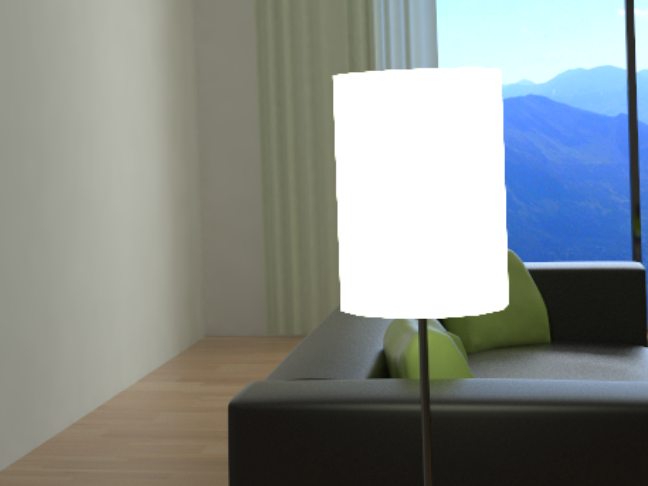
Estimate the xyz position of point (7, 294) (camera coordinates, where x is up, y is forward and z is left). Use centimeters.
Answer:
(-18, 451, 114)

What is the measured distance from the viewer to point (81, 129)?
5.28m

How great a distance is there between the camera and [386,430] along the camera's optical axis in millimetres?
2436

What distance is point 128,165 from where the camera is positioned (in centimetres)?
591

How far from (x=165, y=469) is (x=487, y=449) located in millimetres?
2210

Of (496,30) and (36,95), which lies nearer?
(36,95)

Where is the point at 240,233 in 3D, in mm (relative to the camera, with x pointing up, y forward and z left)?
(59, 7222, 482)

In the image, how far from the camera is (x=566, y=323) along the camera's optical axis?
4666 millimetres

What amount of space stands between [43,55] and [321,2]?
7.77 ft

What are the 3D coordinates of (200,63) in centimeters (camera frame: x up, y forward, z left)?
(104, 717, 71)

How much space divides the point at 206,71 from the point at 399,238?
17.4 ft

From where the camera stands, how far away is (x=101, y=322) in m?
5.51

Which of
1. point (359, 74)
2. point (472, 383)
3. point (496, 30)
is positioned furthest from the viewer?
point (496, 30)

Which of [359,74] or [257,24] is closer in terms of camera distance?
[359,74]

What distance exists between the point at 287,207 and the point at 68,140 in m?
2.12

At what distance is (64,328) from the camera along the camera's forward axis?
199 inches

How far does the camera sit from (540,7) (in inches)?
506

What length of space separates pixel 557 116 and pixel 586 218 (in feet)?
3.55

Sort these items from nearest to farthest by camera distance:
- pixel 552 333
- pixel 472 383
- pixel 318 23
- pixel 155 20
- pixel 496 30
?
pixel 472 383 → pixel 552 333 → pixel 155 20 → pixel 318 23 → pixel 496 30

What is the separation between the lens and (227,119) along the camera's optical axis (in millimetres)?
7174

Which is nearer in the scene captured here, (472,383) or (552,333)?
(472,383)

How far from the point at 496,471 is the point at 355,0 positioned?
479cm

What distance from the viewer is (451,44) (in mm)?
12929
